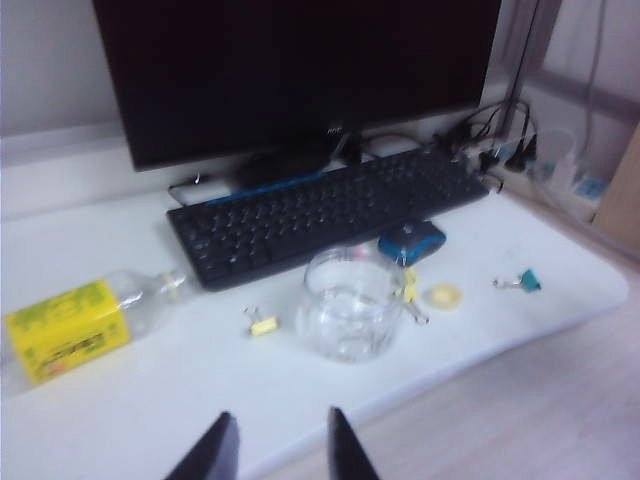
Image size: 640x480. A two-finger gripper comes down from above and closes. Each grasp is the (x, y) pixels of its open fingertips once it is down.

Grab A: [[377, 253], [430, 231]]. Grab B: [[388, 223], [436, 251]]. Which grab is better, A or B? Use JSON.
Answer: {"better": "B", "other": "finger_hits_object"}

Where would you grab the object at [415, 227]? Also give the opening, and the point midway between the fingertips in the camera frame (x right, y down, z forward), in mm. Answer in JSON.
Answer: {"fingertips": [[386, 223], [436, 253]], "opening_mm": 75, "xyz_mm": [103, -4, 567]}

